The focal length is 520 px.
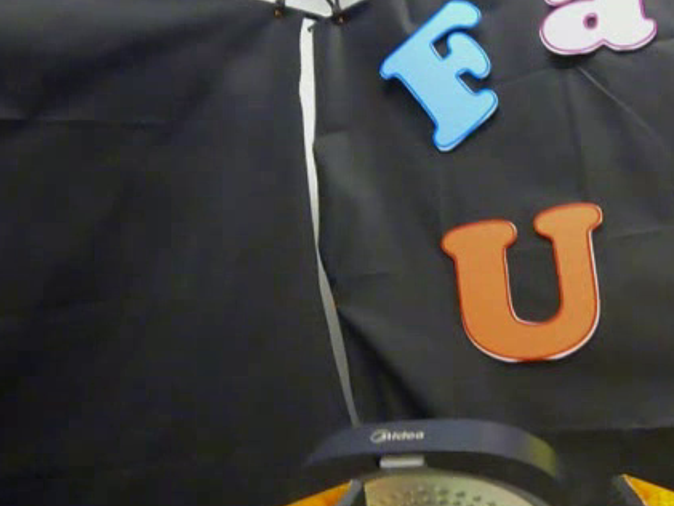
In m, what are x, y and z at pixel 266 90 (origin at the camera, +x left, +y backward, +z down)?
(0.190, -1.173, -0.434)

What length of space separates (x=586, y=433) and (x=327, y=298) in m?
0.614

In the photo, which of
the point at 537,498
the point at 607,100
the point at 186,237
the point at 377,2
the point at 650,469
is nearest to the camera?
the point at 537,498

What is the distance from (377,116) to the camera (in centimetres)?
113.2

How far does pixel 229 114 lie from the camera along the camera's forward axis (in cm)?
109.3

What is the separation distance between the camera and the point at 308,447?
97.2cm

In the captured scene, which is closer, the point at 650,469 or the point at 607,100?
the point at 650,469

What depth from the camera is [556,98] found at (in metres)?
0.840

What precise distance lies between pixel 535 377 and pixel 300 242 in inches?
23.04

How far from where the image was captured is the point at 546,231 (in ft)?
2.613

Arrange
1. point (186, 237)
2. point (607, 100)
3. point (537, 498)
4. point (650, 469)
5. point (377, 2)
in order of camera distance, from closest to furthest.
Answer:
point (537, 498)
point (650, 469)
point (607, 100)
point (186, 237)
point (377, 2)

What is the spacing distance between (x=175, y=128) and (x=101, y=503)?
0.819 metres

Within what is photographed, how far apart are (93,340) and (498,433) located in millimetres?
774

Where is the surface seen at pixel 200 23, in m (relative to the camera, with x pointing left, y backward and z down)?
(0.371, -1.097, -0.612)

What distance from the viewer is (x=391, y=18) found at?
1.147m

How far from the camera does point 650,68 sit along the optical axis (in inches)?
28.02

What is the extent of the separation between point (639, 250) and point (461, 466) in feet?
1.969

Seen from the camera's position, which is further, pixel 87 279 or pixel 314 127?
pixel 314 127

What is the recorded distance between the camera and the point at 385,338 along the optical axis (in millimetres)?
961

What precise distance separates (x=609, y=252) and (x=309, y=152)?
2.474 ft

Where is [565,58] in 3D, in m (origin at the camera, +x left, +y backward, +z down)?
(-0.409, -0.836, -0.430)

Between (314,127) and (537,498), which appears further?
(314,127)

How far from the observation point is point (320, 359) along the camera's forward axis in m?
1.047
